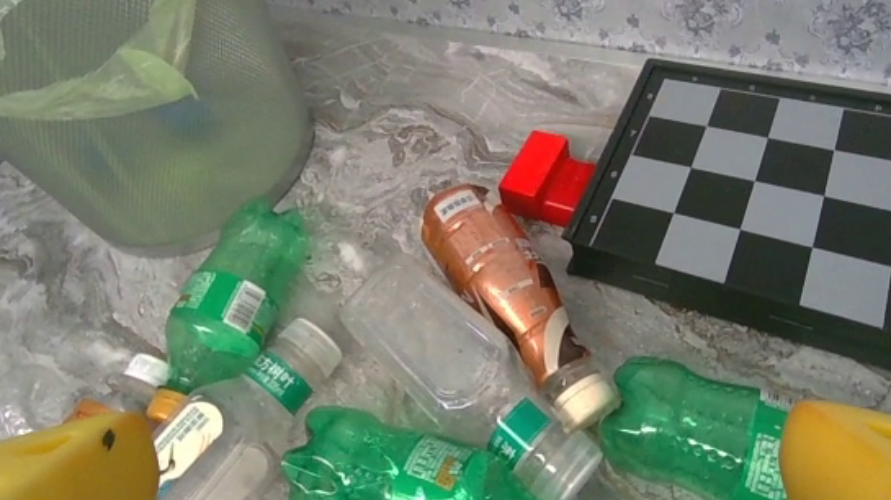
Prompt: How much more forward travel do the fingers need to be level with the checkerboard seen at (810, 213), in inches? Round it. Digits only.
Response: 11

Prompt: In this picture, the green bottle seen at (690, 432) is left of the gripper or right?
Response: right

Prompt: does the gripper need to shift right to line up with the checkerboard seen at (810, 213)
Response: yes

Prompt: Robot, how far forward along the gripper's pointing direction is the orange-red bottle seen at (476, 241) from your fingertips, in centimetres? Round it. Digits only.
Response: 27

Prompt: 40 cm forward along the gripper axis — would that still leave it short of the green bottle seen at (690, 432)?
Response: no

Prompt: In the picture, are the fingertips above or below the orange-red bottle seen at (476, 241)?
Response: below

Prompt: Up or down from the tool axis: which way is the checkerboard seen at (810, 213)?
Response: down

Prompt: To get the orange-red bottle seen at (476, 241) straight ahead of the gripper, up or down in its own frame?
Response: down

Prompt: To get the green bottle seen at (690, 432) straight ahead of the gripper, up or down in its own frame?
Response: down

